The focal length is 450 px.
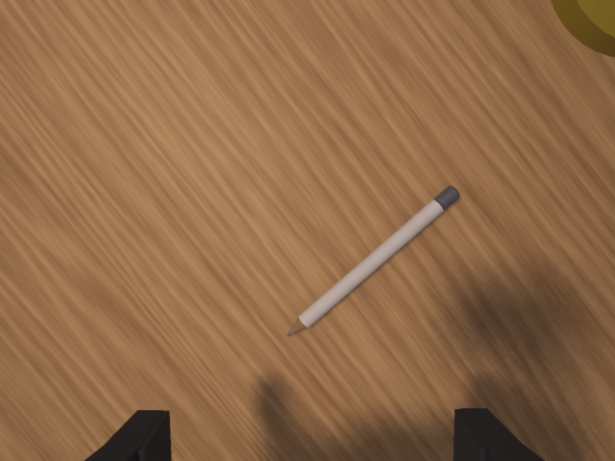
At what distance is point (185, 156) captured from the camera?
0.24 meters

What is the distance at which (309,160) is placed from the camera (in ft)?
0.78

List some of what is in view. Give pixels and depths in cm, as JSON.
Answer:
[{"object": "pen", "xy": [376, 259], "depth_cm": 23.1}]

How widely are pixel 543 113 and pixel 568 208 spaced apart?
51 mm

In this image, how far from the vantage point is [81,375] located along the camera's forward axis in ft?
0.81

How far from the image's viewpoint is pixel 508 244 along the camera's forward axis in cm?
23.8

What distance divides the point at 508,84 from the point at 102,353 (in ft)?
0.85

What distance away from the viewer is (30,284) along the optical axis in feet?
0.80

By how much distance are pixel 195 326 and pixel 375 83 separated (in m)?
0.16

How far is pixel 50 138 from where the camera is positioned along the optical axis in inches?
9.34

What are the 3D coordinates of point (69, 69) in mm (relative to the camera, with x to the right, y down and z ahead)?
(-124, -84, 235)

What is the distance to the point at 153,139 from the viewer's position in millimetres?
236

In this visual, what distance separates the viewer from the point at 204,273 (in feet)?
0.79

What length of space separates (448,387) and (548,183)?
120 millimetres

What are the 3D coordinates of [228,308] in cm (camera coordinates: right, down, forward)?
(-4.3, 4.2, 24.2)
